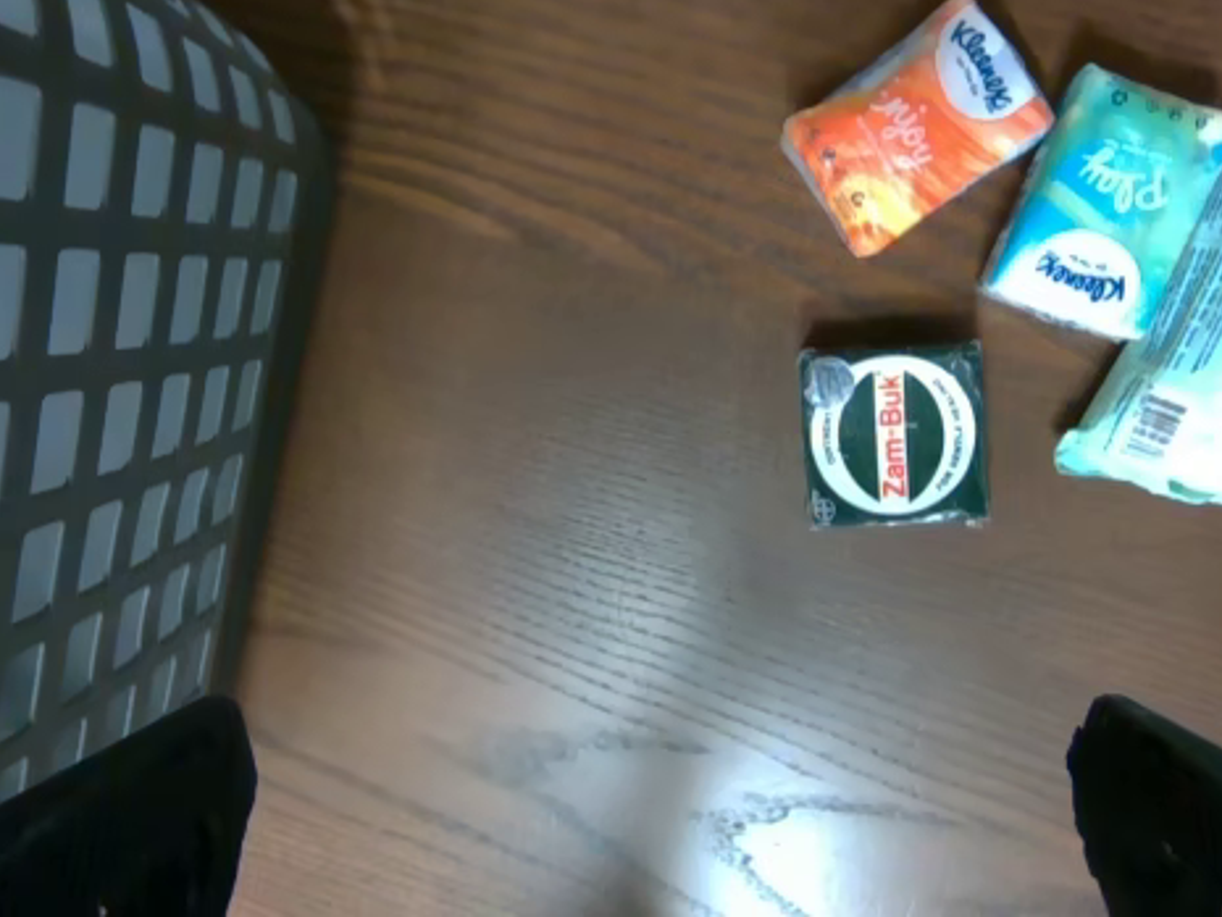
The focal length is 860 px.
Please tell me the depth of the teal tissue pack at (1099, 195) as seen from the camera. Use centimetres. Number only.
26.7

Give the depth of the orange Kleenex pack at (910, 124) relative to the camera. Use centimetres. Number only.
26.9

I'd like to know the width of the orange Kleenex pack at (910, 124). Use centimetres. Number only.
5.0

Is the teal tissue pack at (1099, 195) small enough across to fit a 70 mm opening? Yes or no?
Yes.

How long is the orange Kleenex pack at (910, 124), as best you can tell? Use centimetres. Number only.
7.5

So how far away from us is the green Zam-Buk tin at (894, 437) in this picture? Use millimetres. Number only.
295

